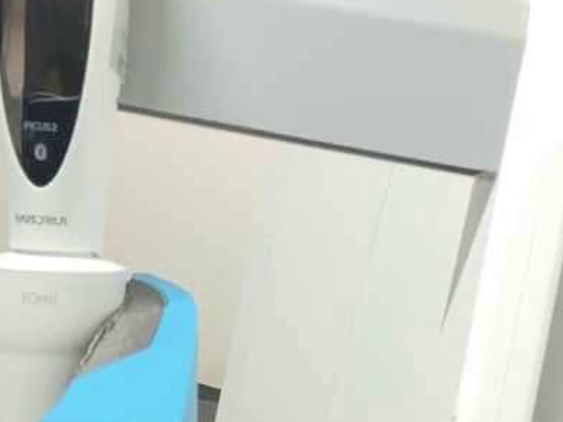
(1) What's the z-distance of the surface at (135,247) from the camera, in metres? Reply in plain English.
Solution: The distance between the lens and the surface at (135,247) is 1.010 metres.
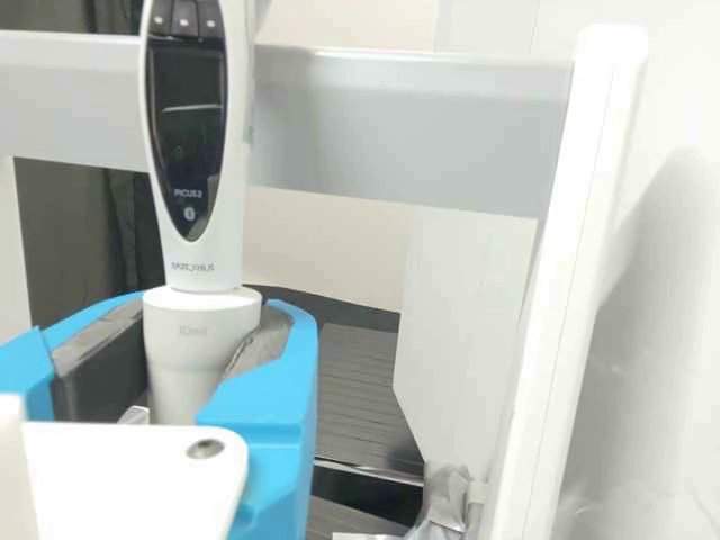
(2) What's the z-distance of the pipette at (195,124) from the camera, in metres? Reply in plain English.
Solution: The distance between the lens and the pipette at (195,124) is 0.103 metres.
